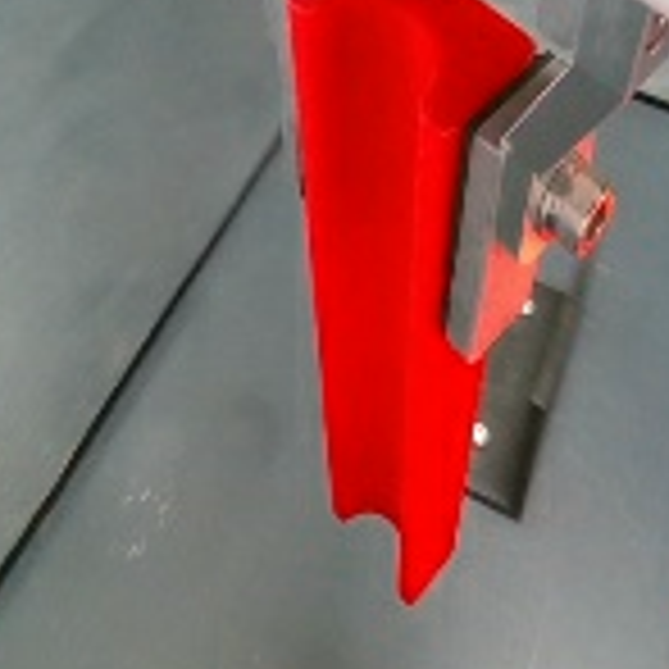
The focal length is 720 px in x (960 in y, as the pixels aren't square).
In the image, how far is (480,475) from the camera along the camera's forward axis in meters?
0.37

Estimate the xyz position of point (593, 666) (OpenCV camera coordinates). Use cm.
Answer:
(12.0, 11.5, 32.1)

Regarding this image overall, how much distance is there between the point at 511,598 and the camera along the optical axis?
34.0 cm

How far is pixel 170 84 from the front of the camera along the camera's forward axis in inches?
18.22

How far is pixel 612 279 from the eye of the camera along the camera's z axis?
43.6cm

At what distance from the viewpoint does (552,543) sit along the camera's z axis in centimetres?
35.3

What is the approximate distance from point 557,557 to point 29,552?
0.882ft

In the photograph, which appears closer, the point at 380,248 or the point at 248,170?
the point at 380,248

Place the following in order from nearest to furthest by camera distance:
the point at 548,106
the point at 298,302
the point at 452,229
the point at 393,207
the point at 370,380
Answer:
the point at 548,106, the point at 452,229, the point at 393,207, the point at 370,380, the point at 298,302

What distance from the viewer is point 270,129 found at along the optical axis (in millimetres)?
505

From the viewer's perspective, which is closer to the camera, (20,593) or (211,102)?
(20,593)

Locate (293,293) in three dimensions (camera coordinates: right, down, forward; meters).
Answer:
(-0.025, -0.019, 0.446)

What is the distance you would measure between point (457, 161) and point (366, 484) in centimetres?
12.4

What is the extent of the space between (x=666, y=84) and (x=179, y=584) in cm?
42.0

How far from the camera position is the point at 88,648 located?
1.117 ft

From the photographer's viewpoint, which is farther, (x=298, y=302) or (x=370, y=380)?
(x=298, y=302)

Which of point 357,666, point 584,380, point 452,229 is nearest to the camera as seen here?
point 452,229

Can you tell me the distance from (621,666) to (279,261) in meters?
0.27

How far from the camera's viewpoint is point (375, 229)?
16.6cm

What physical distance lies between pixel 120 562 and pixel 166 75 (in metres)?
0.23

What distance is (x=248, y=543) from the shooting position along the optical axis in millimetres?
363

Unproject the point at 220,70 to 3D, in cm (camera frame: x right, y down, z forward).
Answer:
(-7.7, -13.3, 48.9)

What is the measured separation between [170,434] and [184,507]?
37 millimetres
